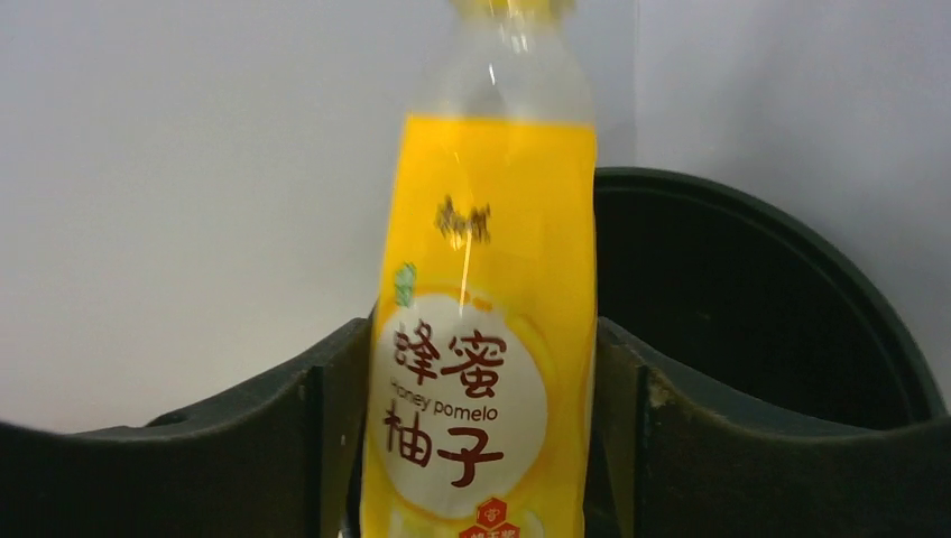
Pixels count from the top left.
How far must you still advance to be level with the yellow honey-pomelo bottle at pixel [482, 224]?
Roughly 0.7 centimeters ahead of the tips.
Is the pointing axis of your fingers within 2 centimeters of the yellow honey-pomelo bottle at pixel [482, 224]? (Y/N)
N
